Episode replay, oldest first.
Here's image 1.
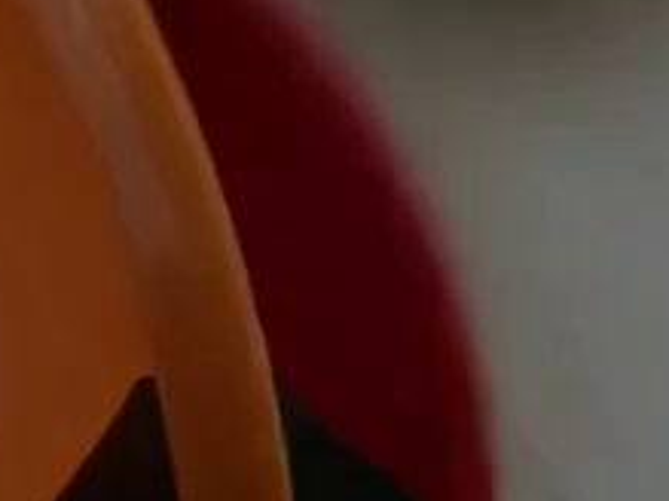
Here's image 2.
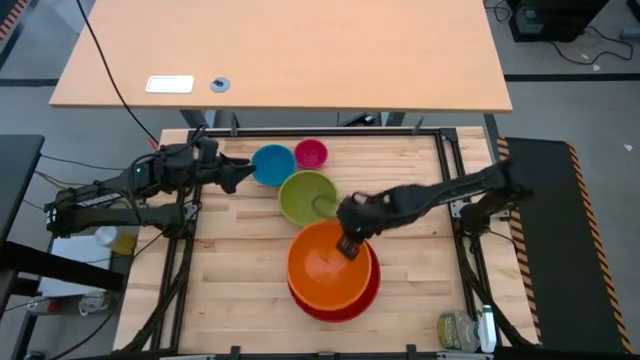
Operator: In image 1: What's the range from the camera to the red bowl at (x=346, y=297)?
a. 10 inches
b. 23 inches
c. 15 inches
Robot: a
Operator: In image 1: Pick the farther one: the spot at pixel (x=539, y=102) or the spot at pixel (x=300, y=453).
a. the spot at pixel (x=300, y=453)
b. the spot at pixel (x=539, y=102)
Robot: b
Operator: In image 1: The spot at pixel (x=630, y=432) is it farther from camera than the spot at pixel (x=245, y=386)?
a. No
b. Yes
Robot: b
